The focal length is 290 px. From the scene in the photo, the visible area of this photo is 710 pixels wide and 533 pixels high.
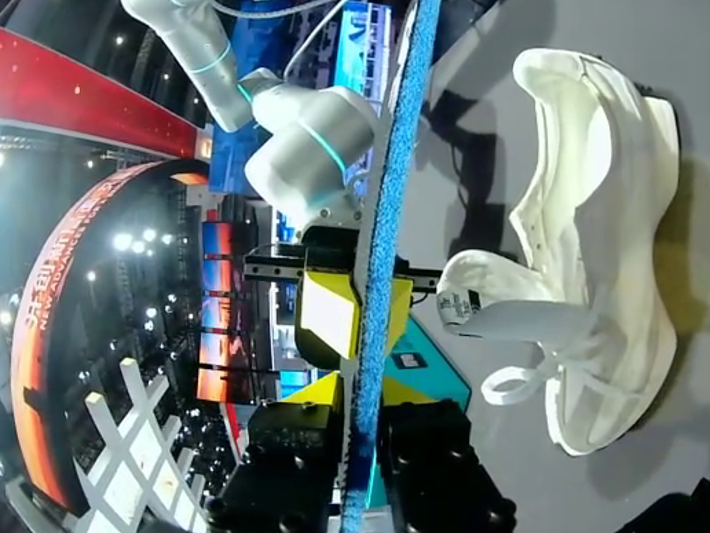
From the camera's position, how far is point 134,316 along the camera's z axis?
466.4cm

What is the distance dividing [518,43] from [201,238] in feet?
22.945

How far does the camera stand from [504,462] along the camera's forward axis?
0.275 metres

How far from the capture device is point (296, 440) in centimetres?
6.7

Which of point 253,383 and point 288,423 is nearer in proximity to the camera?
point 288,423

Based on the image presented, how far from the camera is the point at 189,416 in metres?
5.927

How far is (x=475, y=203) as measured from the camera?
1.344 ft

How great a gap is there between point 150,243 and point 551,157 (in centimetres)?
673.4

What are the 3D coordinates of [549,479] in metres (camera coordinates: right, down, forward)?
(0.200, 0.225, 0.191)

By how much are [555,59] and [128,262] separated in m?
6.275

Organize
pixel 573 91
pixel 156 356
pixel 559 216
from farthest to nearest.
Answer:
pixel 156 356 → pixel 559 216 → pixel 573 91

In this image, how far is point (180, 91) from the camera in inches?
198.54

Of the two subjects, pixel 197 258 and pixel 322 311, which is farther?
pixel 197 258

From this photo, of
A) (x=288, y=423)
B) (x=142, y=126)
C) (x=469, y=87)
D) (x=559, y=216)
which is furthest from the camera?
(x=142, y=126)

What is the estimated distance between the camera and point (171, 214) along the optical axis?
569.6 centimetres

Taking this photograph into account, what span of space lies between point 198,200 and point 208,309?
2.591 m

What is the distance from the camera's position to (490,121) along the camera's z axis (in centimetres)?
35.4

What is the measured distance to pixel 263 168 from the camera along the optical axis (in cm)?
31.9

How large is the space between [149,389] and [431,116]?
6607mm

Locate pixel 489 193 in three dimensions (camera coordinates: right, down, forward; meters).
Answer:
(0.188, -0.104, 0.373)

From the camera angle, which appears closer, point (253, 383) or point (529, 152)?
point (529, 152)

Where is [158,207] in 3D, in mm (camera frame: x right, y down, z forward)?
(-4249, -1273, 5176)

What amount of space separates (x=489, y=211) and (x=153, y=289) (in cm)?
685.5
